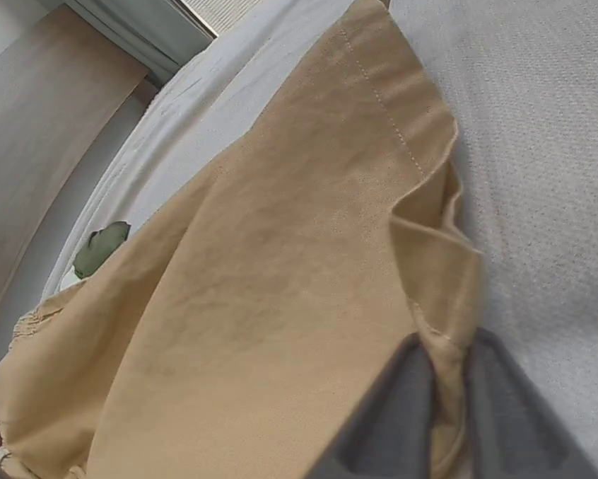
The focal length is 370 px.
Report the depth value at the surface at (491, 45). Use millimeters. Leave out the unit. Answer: 125
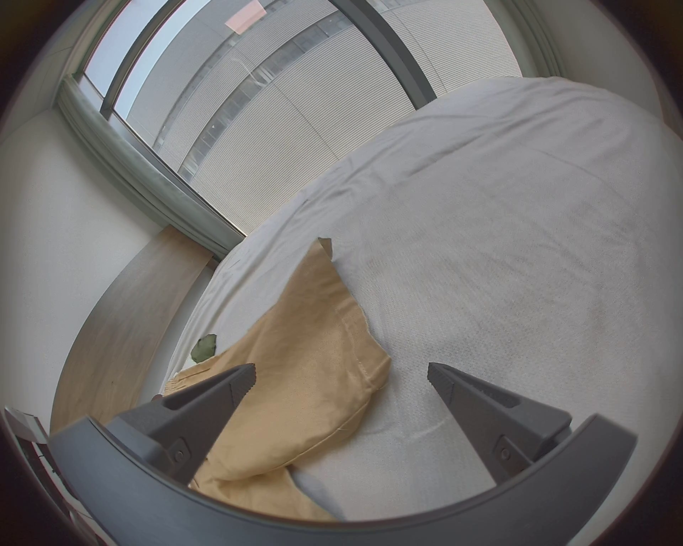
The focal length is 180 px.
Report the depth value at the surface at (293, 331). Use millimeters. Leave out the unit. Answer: 168
